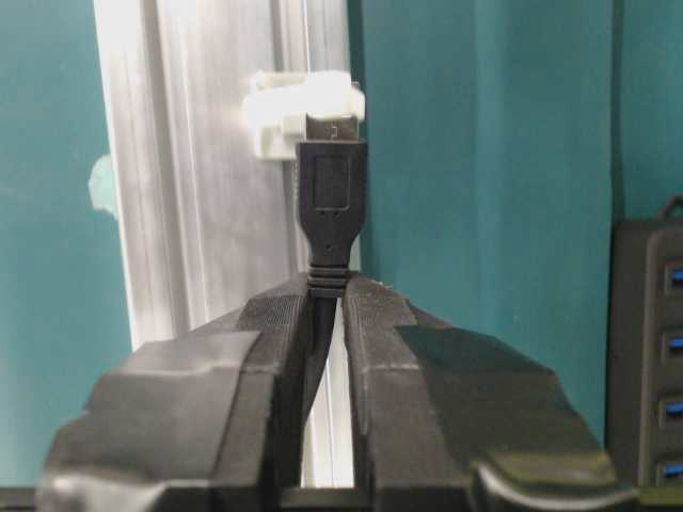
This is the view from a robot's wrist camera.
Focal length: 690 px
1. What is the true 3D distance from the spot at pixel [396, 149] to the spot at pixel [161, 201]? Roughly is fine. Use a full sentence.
The segment joining the spot at pixel [396, 149] and the spot at pixel [161, 201] has a length of 70 mm.
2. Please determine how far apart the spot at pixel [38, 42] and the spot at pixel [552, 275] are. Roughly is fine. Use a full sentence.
The distance separating the spot at pixel [38, 42] and the spot at pixel [552, 275] is roughly 164 mm.
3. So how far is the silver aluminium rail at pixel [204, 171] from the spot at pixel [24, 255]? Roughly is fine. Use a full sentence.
The actual distance between the silver aluminium rail at pixel [204, 171] and the spot at pixel [24, 255] is close to 56 mm.
